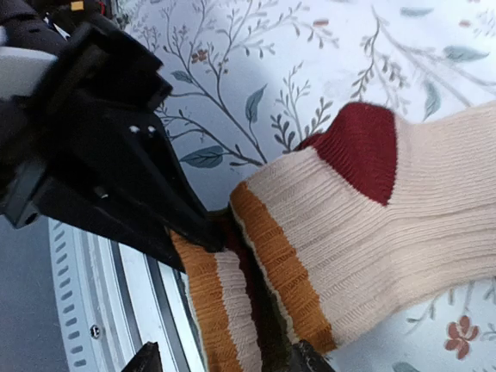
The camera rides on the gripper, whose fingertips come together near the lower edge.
To face the sock at pixel 370,220 head-on, the hand should translate 59 mm right and 35 mm up.
Measured from the camera, the sock at pixel 370,220 is 108 mm away.
